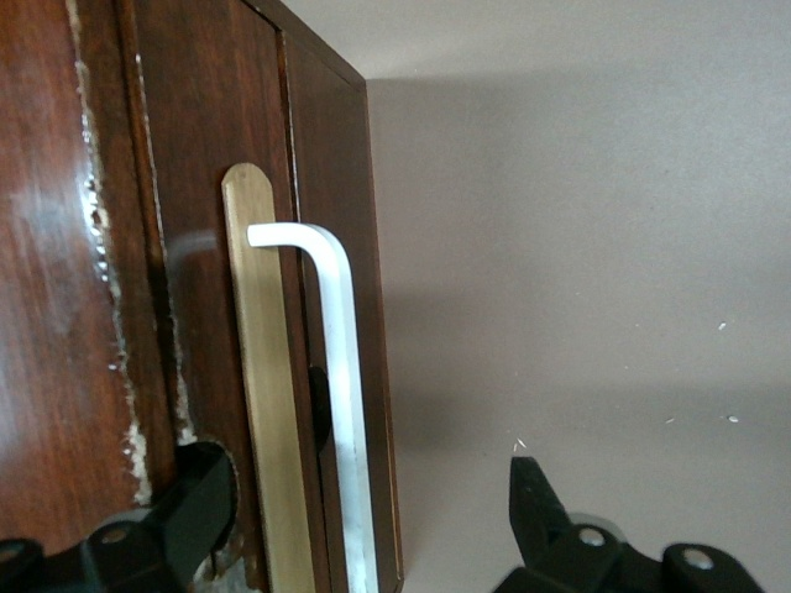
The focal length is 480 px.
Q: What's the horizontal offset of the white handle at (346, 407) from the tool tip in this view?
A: 0.3 inches left.
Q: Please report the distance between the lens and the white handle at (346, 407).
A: 6.3 inches.
